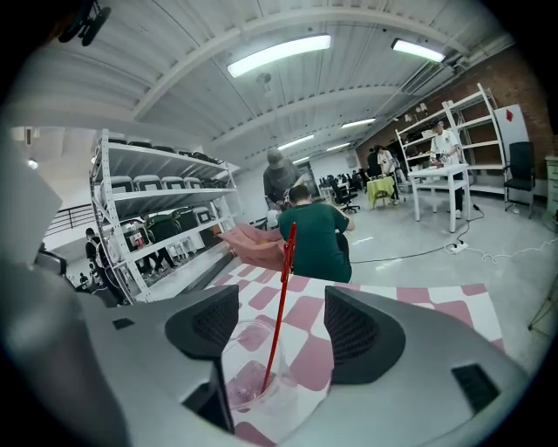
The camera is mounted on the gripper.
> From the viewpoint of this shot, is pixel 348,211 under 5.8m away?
Yes
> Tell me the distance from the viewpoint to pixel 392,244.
1.44m
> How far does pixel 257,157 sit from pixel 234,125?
2.36m
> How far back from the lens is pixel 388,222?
2.03m
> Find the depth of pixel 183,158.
1.26m
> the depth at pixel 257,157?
4.82m
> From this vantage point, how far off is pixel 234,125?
2.50m
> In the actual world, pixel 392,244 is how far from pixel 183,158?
2.88m
